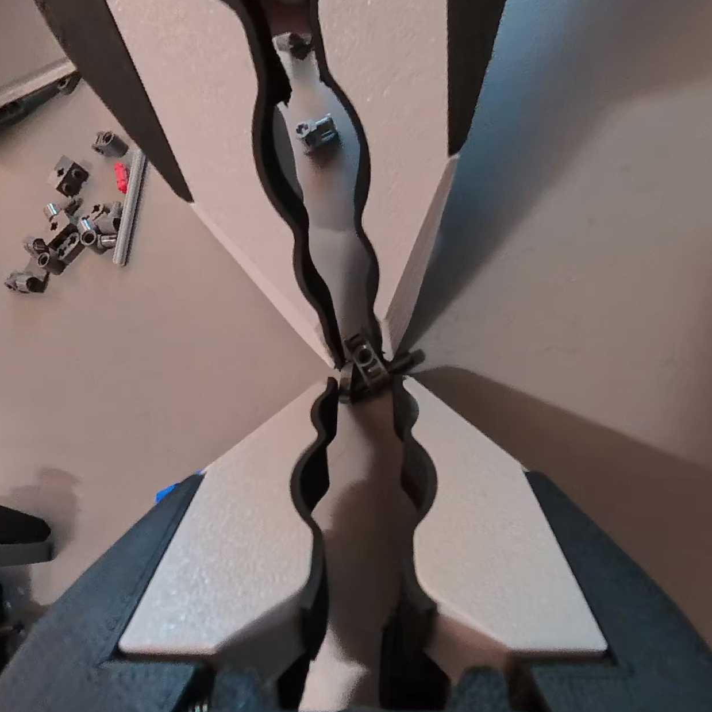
Say which is more distant from the camera: pixel (535, 661) or pixel (633, 292).
pixel (633, 292)
What's the 3D distance pixel (626, 166) to pixel (535, 661) (cm)?
15.3 centimetres
Along the viewing direction, how far away is pixel (626, 166) (cm)?
15.6 centimetres
